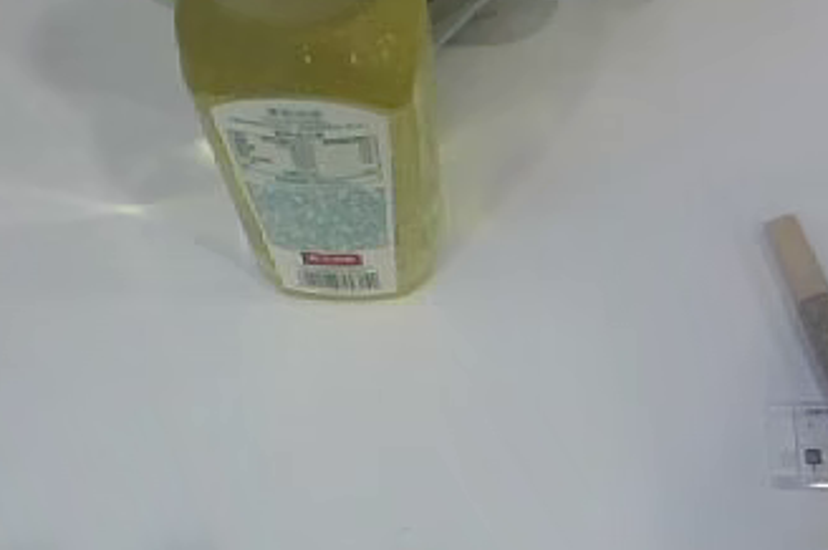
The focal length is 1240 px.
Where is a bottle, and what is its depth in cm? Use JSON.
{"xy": [304, 6], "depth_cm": 28.6}
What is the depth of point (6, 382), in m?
0.40
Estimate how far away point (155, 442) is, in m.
0.40
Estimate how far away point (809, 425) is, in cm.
41.4
